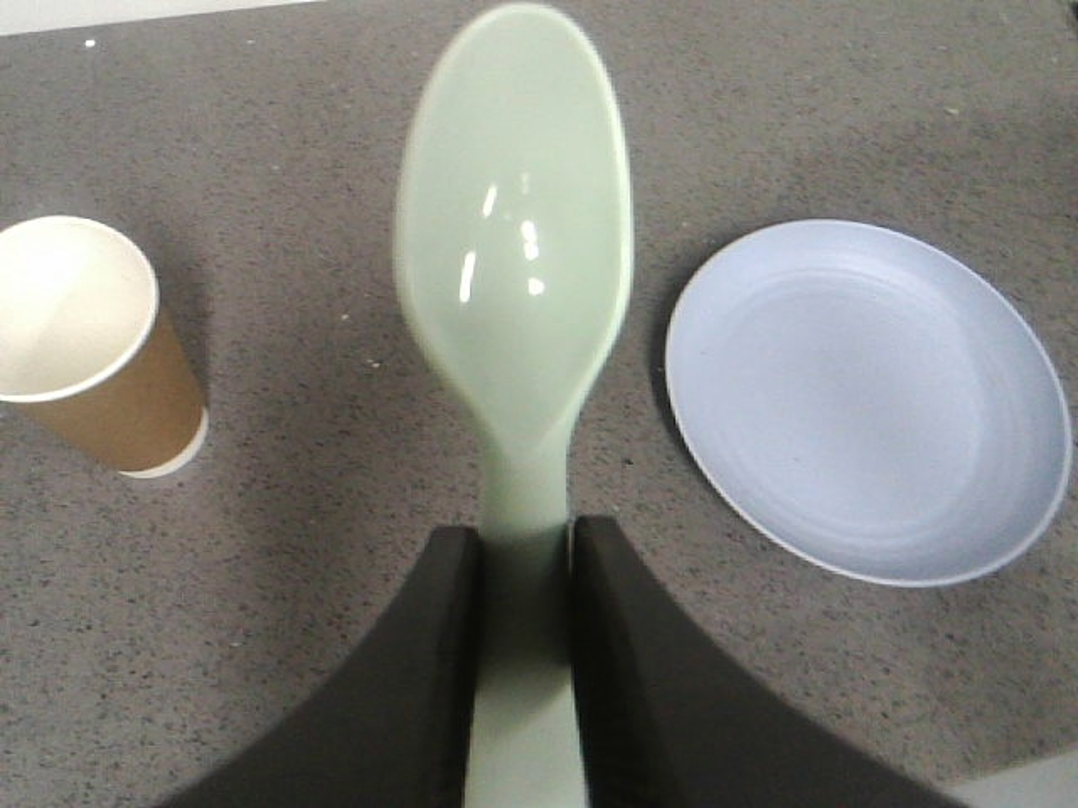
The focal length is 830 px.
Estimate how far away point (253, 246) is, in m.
0.522
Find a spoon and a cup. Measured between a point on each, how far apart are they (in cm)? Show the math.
Spoon: pixel (514, 209), depth ≈ 12.1 cm
Cup: pixel (91, 386), depth ≈ 33.5 cm
Gap across the image ≈ 17.5 cm
Depth gap = 33.5 - 12.1 = 21.4 cm
Straight-line distance = √(gap across the image² + depth gap²) = √(17.5² + 21.4²) = 27.6 cm
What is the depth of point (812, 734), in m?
0.068
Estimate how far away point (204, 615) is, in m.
0.416
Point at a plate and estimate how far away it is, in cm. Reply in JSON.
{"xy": [866, 399], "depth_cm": 48.4}
